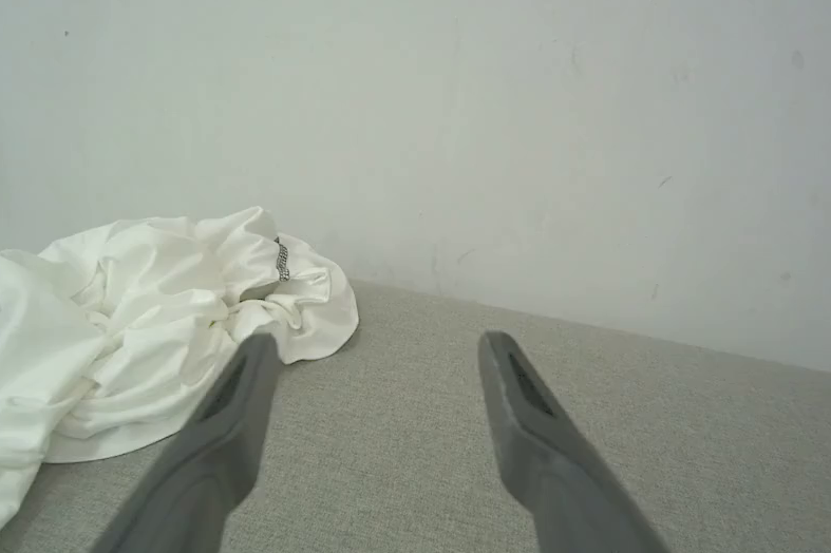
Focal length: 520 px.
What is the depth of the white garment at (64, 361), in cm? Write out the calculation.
Real size ≈ 14.1 cm
Opposite edges: (0, 253), (120, 454)
Apparent size = √((120 - 0)² + (454 - 253)²) = 234 px
Depth = focal length × real size / apparent size = 520 × 14.1 / 234 = 31.3 cm
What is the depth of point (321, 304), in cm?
40.4
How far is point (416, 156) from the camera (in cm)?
62.6
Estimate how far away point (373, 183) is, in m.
0.656
